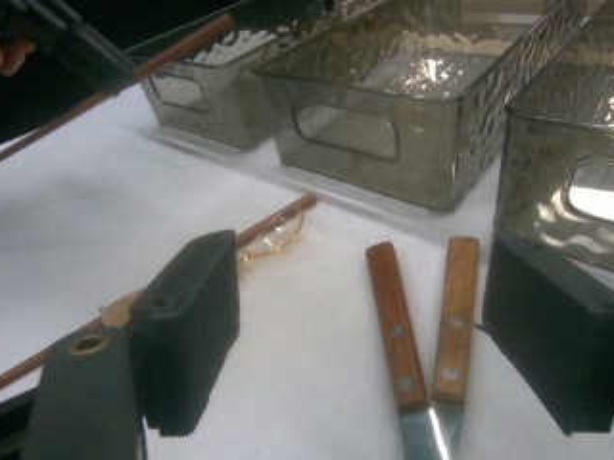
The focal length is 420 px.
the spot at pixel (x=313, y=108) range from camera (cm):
27.4
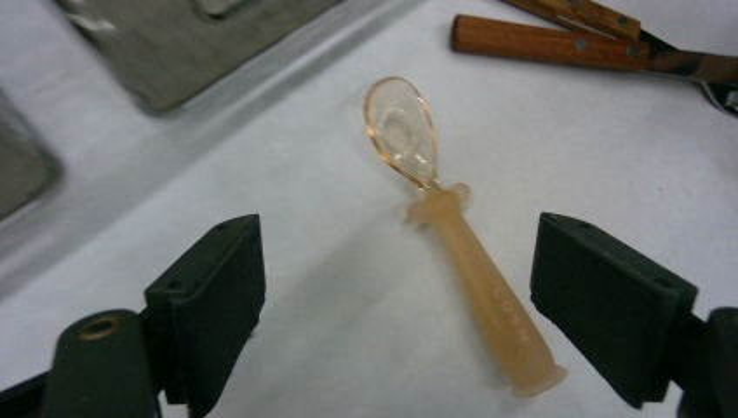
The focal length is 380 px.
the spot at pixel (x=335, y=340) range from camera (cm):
13.8
